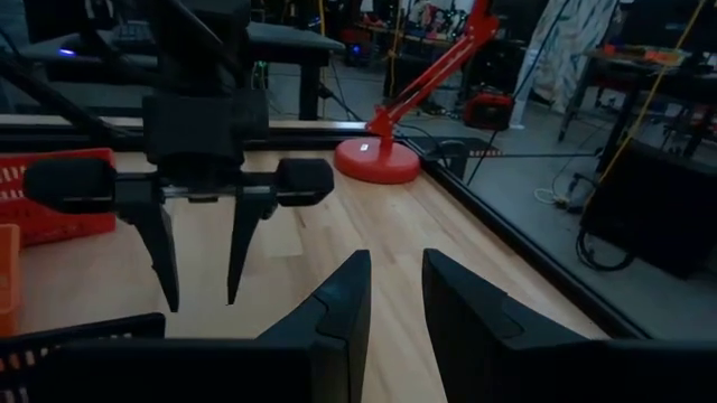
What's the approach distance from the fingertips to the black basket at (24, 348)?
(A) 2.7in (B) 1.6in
A
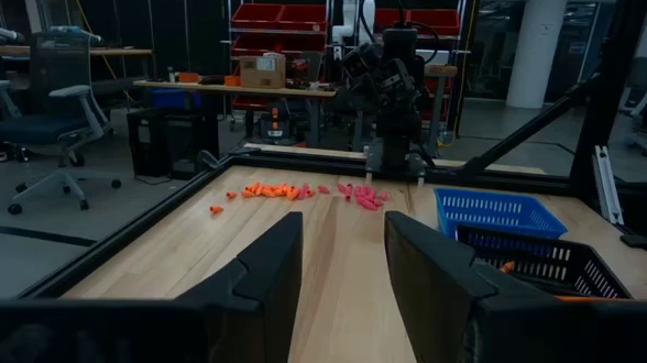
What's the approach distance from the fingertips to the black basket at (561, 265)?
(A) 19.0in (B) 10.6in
B
